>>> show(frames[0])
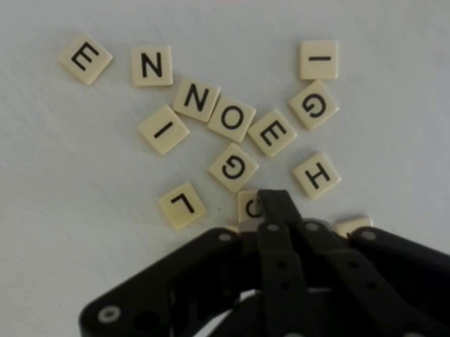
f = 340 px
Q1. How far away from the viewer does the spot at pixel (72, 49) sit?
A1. 6 inches

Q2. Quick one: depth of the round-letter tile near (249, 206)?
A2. 7 inches

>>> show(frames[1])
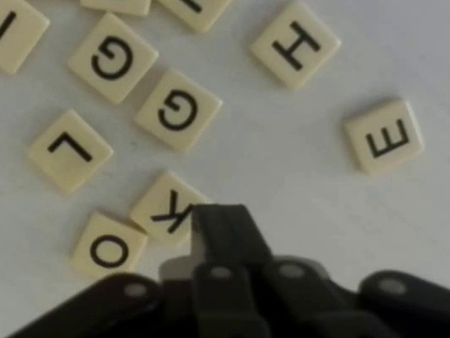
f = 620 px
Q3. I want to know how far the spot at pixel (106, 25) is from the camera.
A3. 6 inches

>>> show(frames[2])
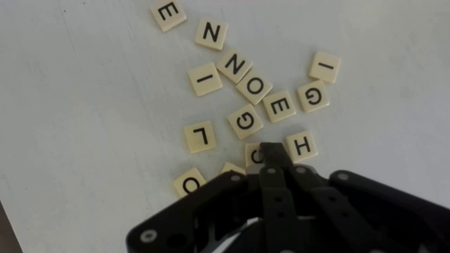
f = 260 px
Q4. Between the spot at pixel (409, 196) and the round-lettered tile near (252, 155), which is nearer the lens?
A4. The spot at pixel (409, 196)

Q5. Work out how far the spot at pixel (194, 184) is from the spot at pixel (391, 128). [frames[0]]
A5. 4 inches

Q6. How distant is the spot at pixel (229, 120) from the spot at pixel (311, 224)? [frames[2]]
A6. 4 inches

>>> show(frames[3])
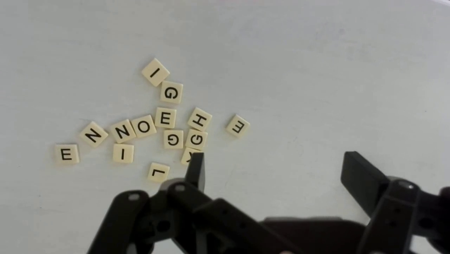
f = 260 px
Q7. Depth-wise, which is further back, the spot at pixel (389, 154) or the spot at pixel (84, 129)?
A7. The spot at pixel (389, 154)

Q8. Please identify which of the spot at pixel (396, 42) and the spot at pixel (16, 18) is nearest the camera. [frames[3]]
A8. The spot at pixel (16, 18)

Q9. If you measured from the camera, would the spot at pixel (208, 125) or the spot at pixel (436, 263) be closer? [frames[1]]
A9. The spot at pixel (208, 125)

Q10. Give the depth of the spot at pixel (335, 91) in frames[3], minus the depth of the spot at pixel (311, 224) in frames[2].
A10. 7 inches

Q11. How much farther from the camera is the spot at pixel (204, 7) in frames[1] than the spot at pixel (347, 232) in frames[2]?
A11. 3 inches

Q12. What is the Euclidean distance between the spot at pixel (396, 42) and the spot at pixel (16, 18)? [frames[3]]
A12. 13 inches

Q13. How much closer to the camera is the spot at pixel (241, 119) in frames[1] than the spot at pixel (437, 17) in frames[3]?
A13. 3 inches

